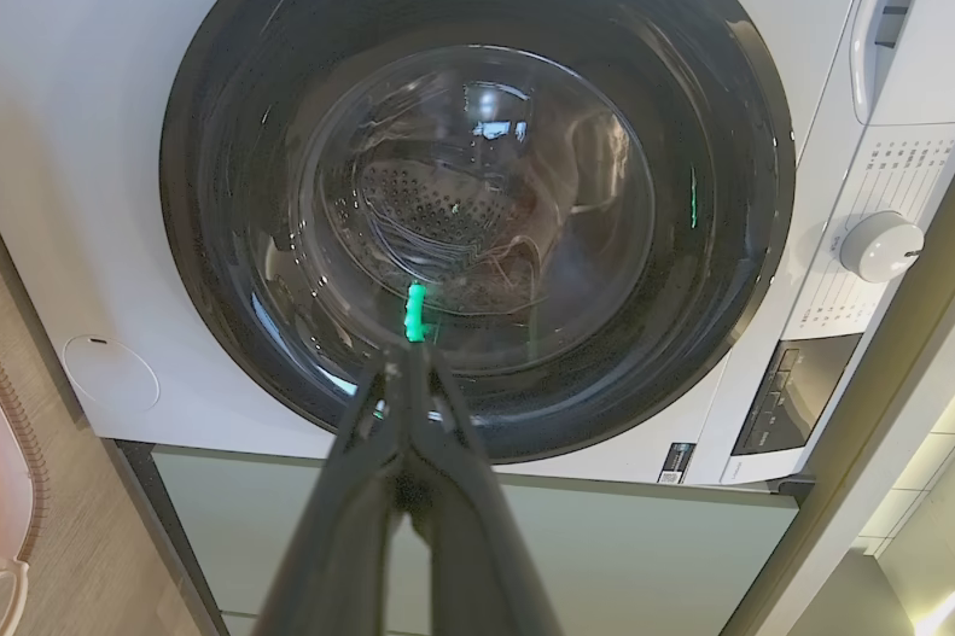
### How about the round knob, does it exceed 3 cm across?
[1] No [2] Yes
2

